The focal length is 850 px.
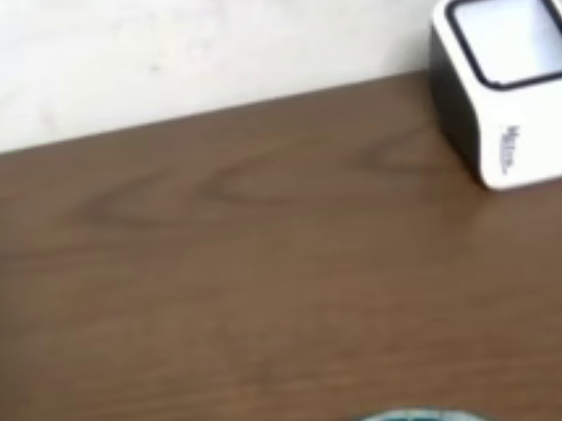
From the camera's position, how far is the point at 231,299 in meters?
0.52

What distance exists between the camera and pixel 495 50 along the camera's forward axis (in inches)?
22.57

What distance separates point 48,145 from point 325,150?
0.719 feet

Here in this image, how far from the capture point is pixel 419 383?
1.506 ft

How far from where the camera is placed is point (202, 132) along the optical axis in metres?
0.66

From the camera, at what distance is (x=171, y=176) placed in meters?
0.62

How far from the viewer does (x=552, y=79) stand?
55.6cm

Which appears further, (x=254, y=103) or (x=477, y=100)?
(x=254, y=103)

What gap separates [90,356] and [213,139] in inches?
8.66

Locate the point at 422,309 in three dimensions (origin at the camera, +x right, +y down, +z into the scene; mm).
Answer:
(81, 59, 502)

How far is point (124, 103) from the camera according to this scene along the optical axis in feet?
2.18

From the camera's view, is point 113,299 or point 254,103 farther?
point 254,103

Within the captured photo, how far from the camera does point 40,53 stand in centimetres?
62.6

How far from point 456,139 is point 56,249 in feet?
0.93

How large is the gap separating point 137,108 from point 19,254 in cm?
16.3

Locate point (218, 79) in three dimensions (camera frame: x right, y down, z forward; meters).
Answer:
(-0.051, -0.100, 0.670)

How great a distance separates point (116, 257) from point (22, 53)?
0.18 metres

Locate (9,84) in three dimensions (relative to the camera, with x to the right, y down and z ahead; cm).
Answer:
(-20.6, -9.4, 63.4)

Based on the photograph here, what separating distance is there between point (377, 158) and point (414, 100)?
77 mm

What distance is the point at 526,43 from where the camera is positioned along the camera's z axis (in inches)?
22.70
